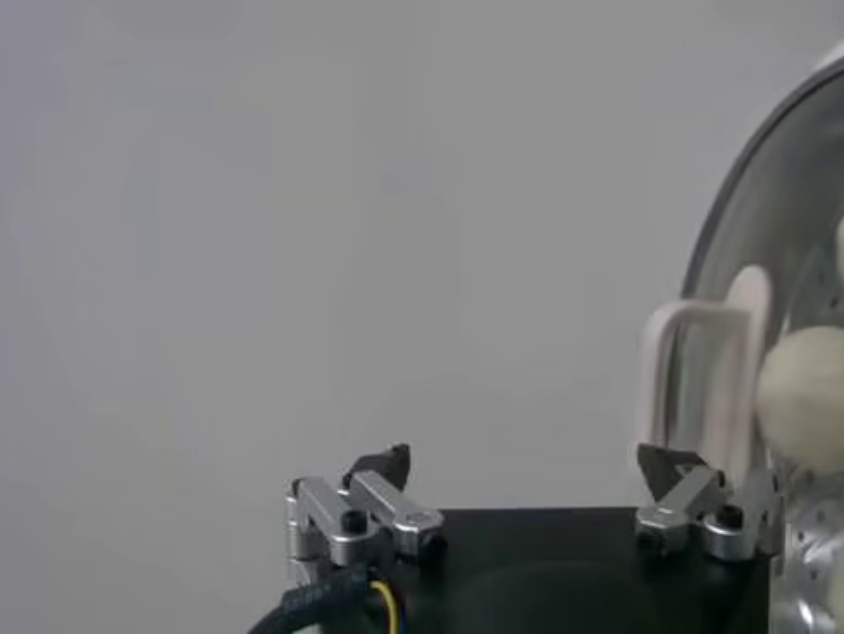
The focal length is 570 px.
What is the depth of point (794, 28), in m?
0.58
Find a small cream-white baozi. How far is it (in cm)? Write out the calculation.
Pixel: (820, 379)
Opposite edges: (821, 328), (821, 472)
Size in the image = 472 - 328 = 144 px
Physical size ≈ 7.7 cm
Distance = focal length × physical size / size in the image = 570 × 7.7 / 144 = 30.5 cm
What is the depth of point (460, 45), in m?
0.56
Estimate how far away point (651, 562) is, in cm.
14.7
